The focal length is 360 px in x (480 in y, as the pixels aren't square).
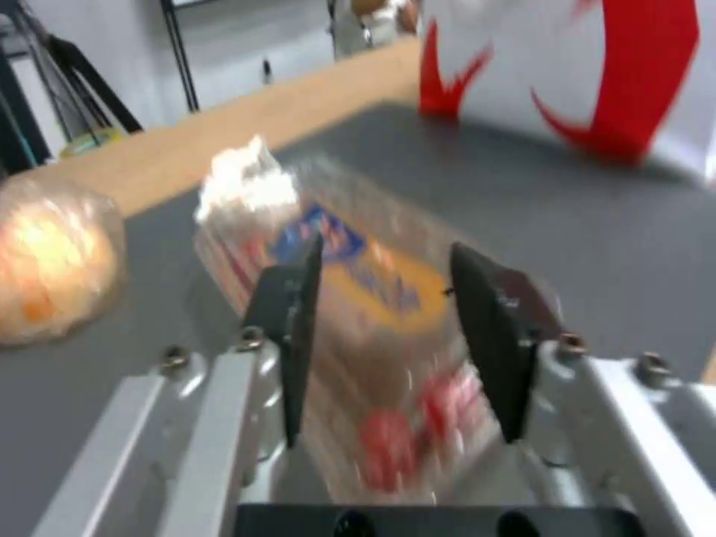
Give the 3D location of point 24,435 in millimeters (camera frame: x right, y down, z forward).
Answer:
(-171, 65, 185)

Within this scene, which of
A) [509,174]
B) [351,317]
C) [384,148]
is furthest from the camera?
[384,148]

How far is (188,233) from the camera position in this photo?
30.8cm

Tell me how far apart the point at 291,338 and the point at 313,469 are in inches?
3.42

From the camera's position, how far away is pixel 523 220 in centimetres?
26.4

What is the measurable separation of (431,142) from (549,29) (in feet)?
0.433

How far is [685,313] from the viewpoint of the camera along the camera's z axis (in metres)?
0.186

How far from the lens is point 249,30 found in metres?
2.756

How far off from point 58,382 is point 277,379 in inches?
7.86

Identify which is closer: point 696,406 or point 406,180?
point 696,406

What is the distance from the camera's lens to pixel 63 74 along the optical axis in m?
2.024

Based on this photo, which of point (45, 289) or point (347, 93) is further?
point (347, 93)

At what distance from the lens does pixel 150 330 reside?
0.755 feet

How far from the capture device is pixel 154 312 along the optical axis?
0.241 meters

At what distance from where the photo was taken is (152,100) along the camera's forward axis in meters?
2.490

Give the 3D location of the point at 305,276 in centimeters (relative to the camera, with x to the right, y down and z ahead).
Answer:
(-1.5, 0.2, 10.9)

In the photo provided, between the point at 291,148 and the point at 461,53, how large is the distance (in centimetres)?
19.5

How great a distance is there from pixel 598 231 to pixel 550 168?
0.082m

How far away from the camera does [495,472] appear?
0.147 metres

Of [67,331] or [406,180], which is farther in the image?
[406,180]

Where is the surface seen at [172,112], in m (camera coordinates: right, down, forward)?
(-1.313, -0.830, 2.574)

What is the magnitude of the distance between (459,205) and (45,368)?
29.2cm

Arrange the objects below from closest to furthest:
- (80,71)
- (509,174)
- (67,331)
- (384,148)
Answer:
(67,331) < (509,174) < (384,148) < (80,71)
